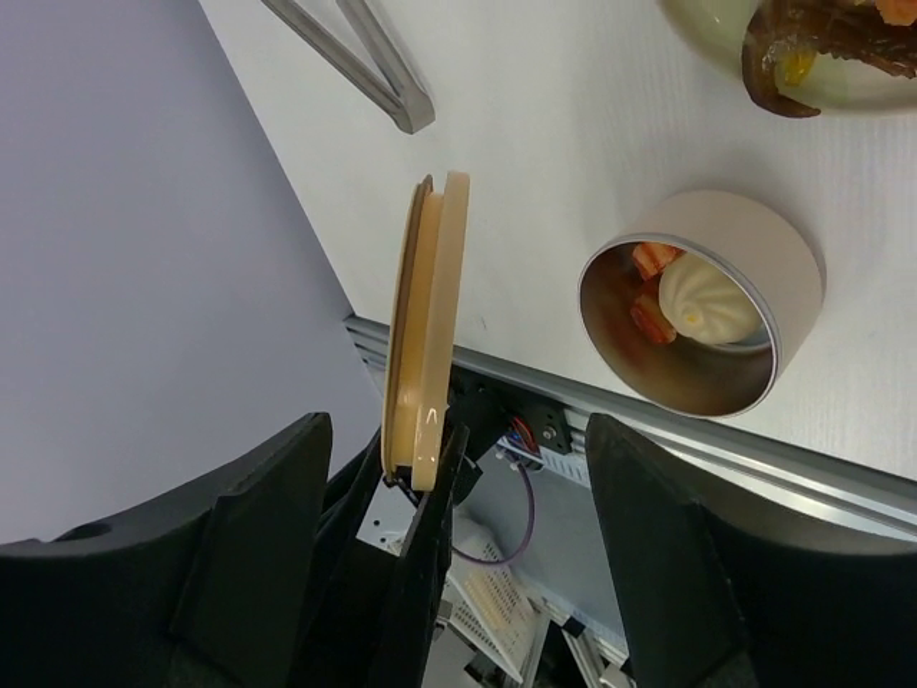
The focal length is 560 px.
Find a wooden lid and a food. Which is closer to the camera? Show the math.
Wooden lid: pixel (424, 308), depth ≈ 16.5 cm
Food: pixel (708, 308), depth ≈ 30.1 cm
Depths: 16.5 < 30.1
Closer to the camera: wooden lid
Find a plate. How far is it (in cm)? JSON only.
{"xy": [711, 25], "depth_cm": 24.9}
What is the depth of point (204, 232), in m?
0.674
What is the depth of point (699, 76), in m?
0.273
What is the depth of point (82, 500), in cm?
64.7
